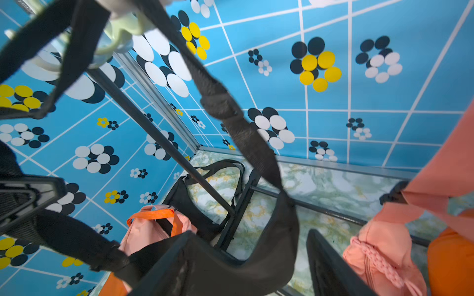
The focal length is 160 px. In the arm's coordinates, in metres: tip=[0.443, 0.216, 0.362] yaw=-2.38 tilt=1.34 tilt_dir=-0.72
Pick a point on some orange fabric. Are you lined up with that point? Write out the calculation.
Orange fabric: pixel (442, 261)
Going straight down, the gripper lands: below the picture
Gap right in the picture ≈ 0.194 m
Gap up in the picture ≈ 0.038 m
Picture right, in the arm's axes = (cos(yaw), sin(yaw)) = (cos(-2.38), sin(-2.38)) = (-0.724, -0.690)
Picture up, in the arm's axes = (-sin(yaw), cos(yaw)) = (0.690, -0.724)
Move = gap right × picture right + gap up × picture up = 0.194 × (-0.724, -0.690) + 0.038 × (0.690, -0.724) = (-0.114, -0.161) m
Target = tip + move = (0.443, 0.216) + (-0.114, -0.161) = (0.329, 0.055) m
Distance to move = √((-0.114)² + (-0.161)²) = 0.197 m
Lined up (within 0.02 m)? 0.197 ≥ 0.02, so no
